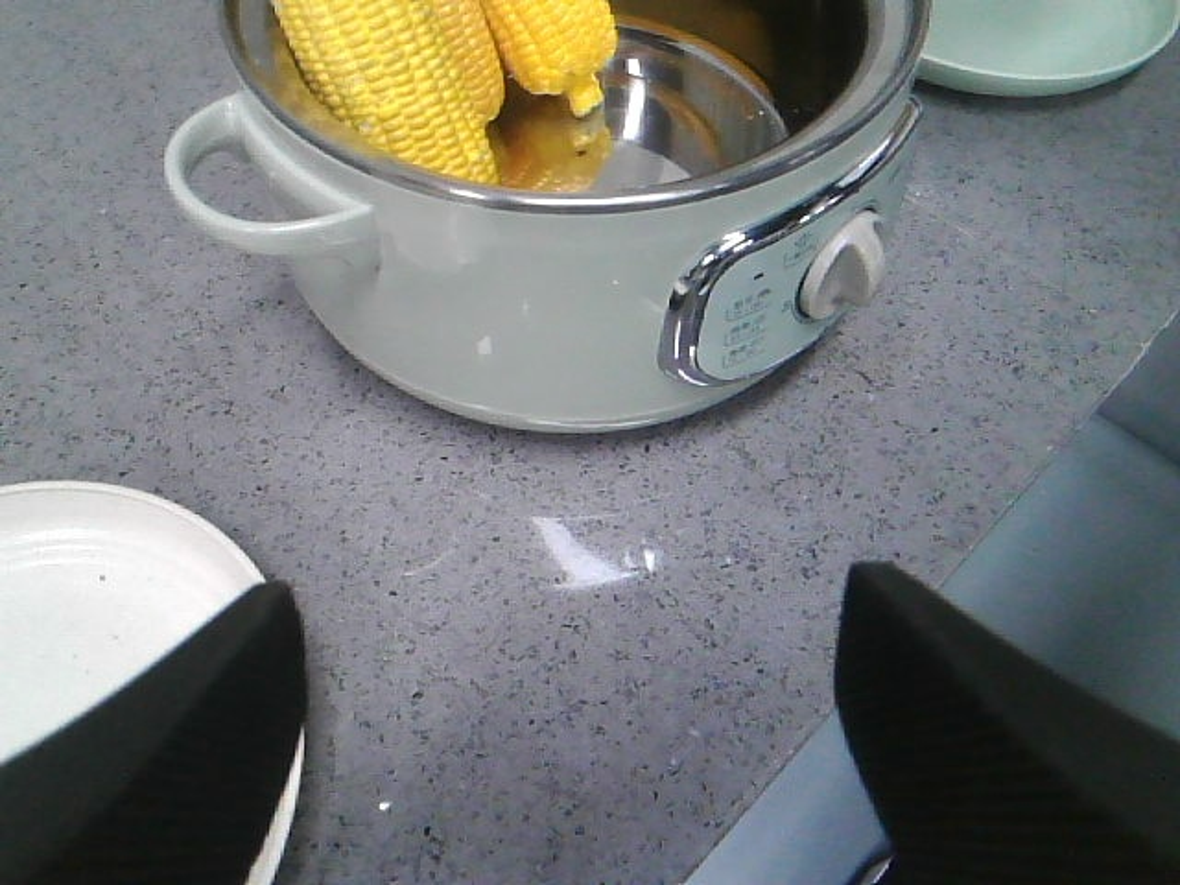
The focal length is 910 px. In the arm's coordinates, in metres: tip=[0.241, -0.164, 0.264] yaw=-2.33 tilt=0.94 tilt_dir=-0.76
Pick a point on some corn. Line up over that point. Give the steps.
Corn: at (555, 45)
Going straight down, the gripper lands at: (552, 839)
Gap right in the picture ≈ -0.002 m
Gap up in the picture ≈ 0.266 m
Picture right, in the arm's axes = (cos(yaw), sin(yaw)) = (cos(-2.33), sin(-2.33)) = (-0.688, -0.725)
Picture up, in the arm's axes = (-sin(yaw), cos(yaw)) = (0.725, -0.688)
Move = gap right × picture right + gap up × picture up = -0.002 × (-0.688, -0.725) + 0.266 × (0.725, -0.688) = (0.194, -0.182) m
New position = tip + move = (0.241, -0.164) + (0.194, -0.182) = (0.435, -0.346) m
Distance to move = √(0.194² + (-0.182)²) = 0.266 m
Lined up to begin with (within 0.02 m)? 0.266 ≥ 0.02, so no
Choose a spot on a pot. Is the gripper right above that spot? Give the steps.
Pot: at (633, 299)
Going straight down, the gripper lands at: (552, 839)
Gap right in the picture ≈ 0.023 m
Gap up in the picture ≈ 0.137 m
Picture right, in the arm's axes = (cos(yaw), sin(yaw)) = (cos(-2.33), sin(-2.33)) = (-0.688, -0.725)
Picture up, in the arm's axes = (-sin(yaw), cos(yaw)) = (0.725, -0.688)
Move = gap right × picture right + gap up × picture up = 0.023 × (-0.688, -0.725) + 0.137 × (0.725, -0.688) = (0.084, -0.111) m
New position = tip + move = (0.241, -0.164) + (0.084, -0.111) = (0.325, -0.275) m
Distance to move = √(0.084² + (-0.111)²) = 0.139 m
Lined up (within 0.02 m)? 0.139 ≥ 0.02, so no
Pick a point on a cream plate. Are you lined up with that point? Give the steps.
Cream plate: at (113, 572)
Going straight down, the gripper lands at: (552, 839)
Gap right in the picture ≈ -0.154 m
Gap up in the picture ≈ 0.084 m
Picture right, in the arm's axes = (cos(yaw), sin(yaw)) = (cos(-2.33), sin(-2.33)) = (-0.688, -0.725)
Picture up, in the arm's axes = (-sin(yaw), cos(yaw)) = (0.725, -0.688)
Move = gap right × picture right + gap up × picture up = -0.154 × (-0.688, -0.725) + 0.084 × (0.725, -0.688) = (0.167, 0.054) m
New position = tip + move = (0.241, -0.164) + (0.167, 0.054) = (0.408, -0.110) m
Distance to move = √(0.167² + 0.054²) = 0.176 m
Lined up (within 0.02 m)? 0.176 ≥ 0.02, so no
